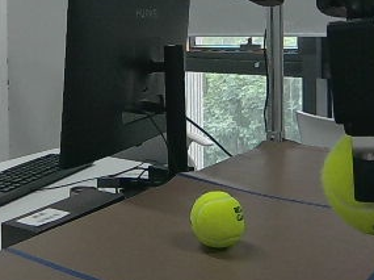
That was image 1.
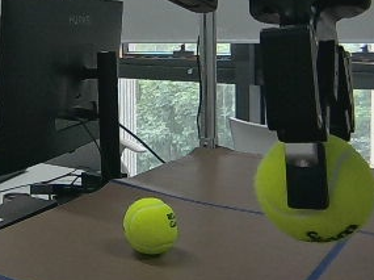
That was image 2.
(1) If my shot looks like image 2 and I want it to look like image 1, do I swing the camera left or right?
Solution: Left.
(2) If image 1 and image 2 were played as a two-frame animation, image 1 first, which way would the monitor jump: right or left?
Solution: Left.
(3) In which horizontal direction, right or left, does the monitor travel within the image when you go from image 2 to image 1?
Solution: Right.
